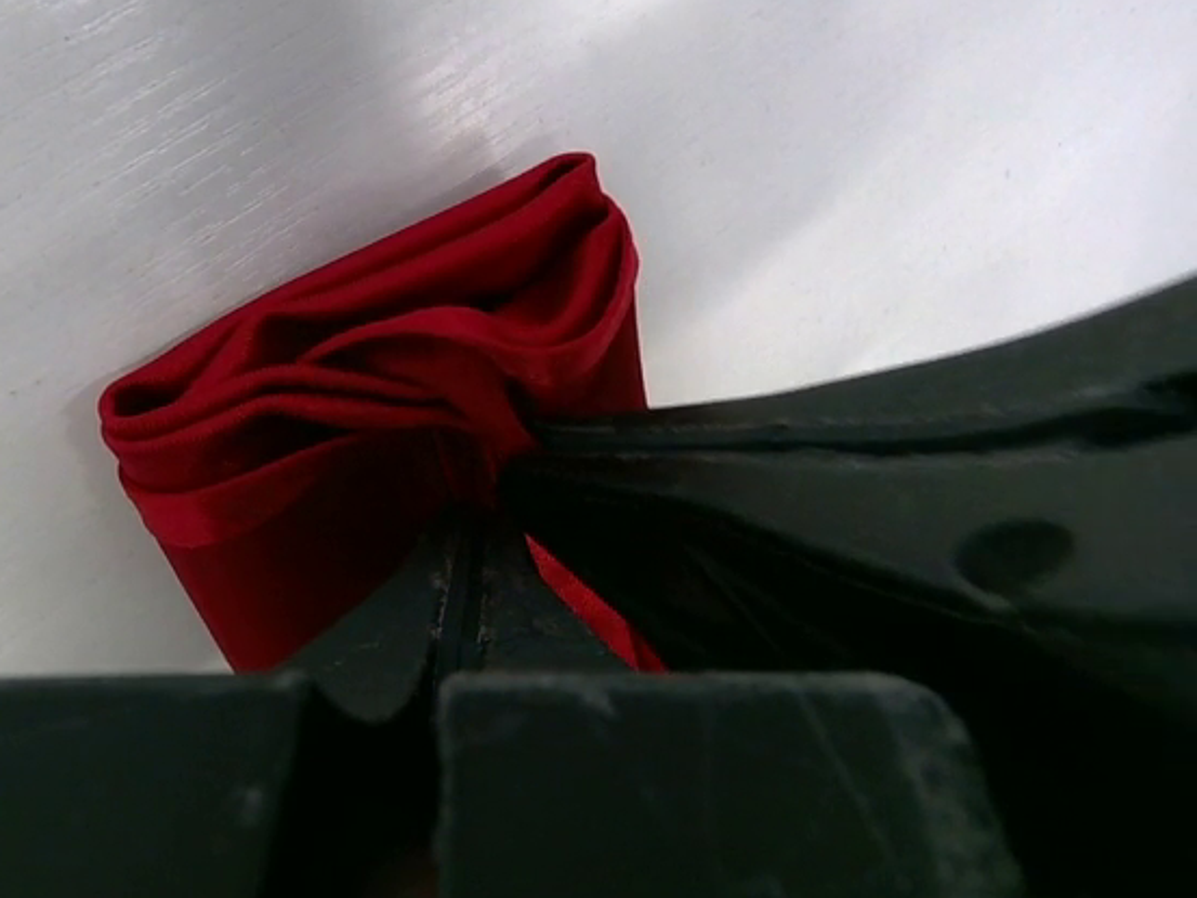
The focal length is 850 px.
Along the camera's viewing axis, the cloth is 5 inches out.
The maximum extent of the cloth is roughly 3 inches.
